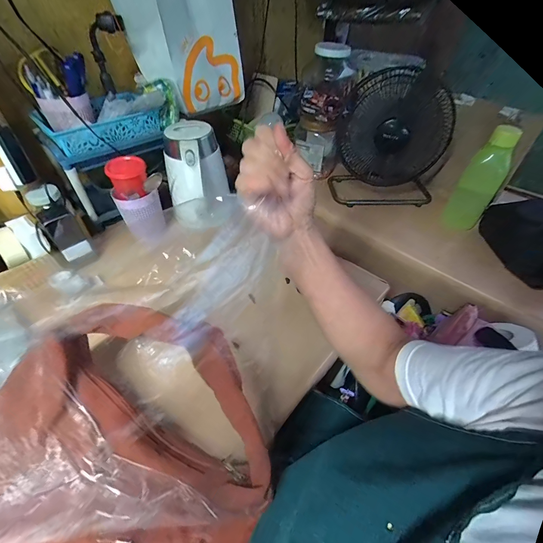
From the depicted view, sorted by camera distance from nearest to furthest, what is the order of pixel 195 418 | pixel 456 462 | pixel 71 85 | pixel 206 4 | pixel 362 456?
pixel 456 462, pixel 362 456, pixel 195 418, pixel 71 85, pixel 206 4

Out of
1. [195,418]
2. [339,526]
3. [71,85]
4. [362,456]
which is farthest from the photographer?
[71,85]

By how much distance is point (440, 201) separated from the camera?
852mm

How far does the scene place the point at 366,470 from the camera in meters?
0.255

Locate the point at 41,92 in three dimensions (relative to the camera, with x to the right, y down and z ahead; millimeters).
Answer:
(-467, -363, 590)

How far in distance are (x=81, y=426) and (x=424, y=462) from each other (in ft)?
1.171

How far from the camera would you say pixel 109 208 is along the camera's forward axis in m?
0.767

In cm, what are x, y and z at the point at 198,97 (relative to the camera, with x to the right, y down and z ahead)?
(-18.4, -44.2, 73.8)

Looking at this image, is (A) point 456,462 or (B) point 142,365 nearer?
(A) point 456,462

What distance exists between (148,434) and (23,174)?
54.8 cm

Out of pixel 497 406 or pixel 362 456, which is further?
pixel 362 456

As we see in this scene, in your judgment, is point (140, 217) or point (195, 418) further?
point (140, 217)

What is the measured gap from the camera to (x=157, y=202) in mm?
685

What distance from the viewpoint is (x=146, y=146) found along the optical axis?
25.81 inches

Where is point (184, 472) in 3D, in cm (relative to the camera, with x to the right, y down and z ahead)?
(-10.7, 24.6, 35.7)

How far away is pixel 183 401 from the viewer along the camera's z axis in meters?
0.446

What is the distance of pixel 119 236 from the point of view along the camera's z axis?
82.1 cm

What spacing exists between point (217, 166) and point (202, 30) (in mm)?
336

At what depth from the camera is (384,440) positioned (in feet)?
0.919

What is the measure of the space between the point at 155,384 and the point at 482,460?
1.345ft

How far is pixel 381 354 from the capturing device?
0.371 m

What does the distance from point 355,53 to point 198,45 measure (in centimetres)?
41.9

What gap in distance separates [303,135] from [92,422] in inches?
35.07
